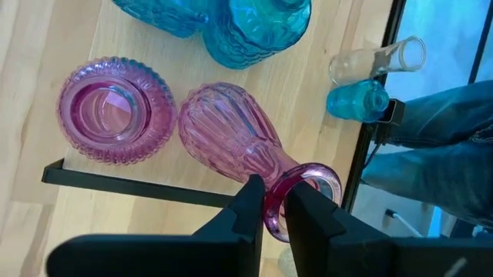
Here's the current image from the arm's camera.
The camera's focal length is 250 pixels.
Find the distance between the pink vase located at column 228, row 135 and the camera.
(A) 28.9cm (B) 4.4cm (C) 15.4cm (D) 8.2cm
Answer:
C
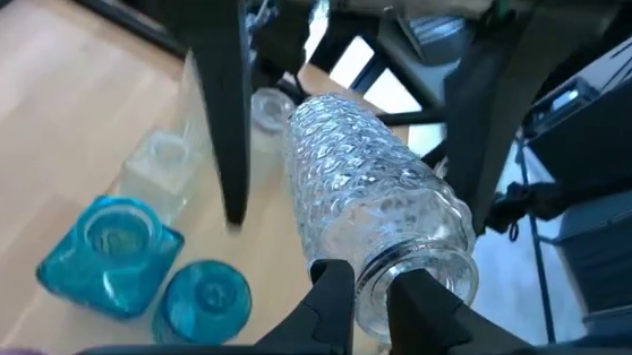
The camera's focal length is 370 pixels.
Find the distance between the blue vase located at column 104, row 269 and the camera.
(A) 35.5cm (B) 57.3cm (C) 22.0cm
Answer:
C
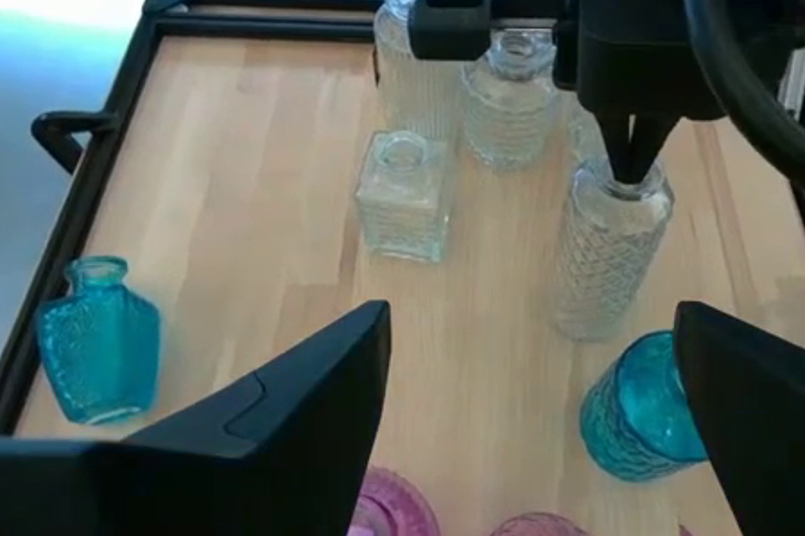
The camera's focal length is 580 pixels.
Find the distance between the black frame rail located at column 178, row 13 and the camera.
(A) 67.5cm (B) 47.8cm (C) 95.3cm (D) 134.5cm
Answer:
A
